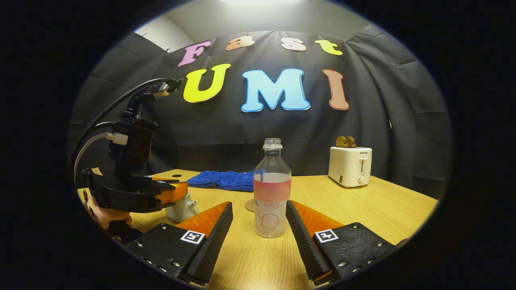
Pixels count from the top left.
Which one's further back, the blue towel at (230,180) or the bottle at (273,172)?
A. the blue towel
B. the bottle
A.
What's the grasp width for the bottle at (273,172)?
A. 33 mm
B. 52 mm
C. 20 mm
B.
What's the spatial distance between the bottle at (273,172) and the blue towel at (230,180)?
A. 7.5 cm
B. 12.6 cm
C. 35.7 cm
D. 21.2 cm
C.
